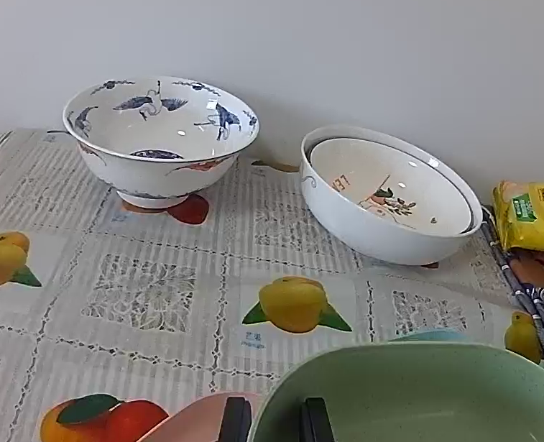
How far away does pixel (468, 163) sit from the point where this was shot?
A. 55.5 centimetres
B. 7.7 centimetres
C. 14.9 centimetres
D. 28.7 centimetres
A
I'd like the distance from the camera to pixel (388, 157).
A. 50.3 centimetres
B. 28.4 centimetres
A
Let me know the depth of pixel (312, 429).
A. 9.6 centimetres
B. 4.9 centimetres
A
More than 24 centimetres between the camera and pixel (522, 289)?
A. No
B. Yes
B
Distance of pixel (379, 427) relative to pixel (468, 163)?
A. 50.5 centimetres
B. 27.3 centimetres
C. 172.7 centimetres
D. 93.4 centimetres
A
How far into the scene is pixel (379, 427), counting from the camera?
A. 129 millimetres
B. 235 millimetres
A
